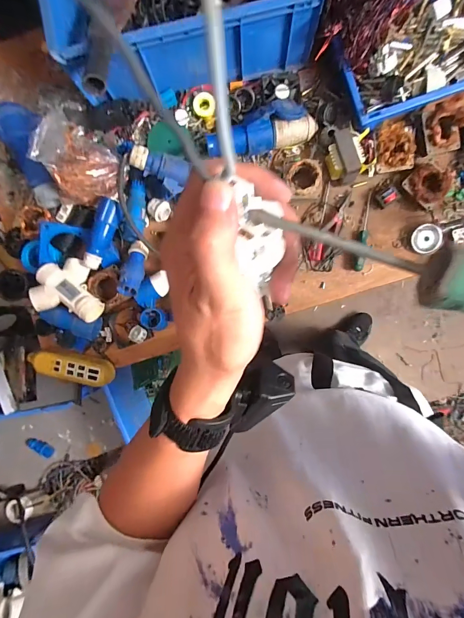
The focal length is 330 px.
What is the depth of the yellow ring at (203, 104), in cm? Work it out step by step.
Endpoints: (203, 91), (203, 117)
Physical size ~ 5.7 cm
Apparent size = 117 - 91 = 26 px
Distance = focal length * physical size / apparent size = 330 * 5.7 / 26 = 72.3 cm
